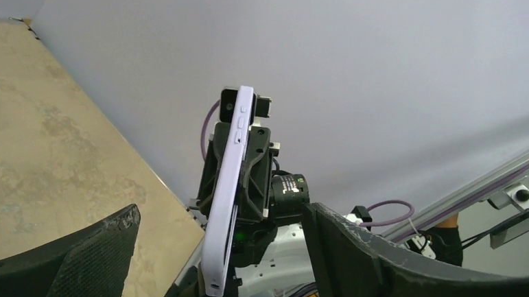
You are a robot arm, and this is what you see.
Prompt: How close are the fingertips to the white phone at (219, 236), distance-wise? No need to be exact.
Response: 2 cm

